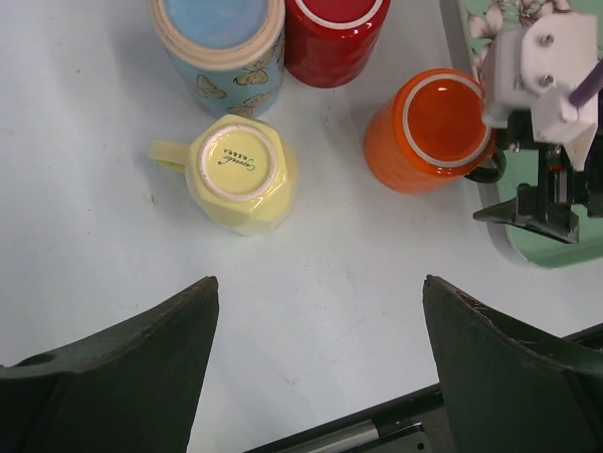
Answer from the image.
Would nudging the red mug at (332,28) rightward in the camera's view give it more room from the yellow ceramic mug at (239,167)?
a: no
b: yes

b

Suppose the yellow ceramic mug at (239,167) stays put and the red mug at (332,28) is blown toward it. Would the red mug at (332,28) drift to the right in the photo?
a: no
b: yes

a

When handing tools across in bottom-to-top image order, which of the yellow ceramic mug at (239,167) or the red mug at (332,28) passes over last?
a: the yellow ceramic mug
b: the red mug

b

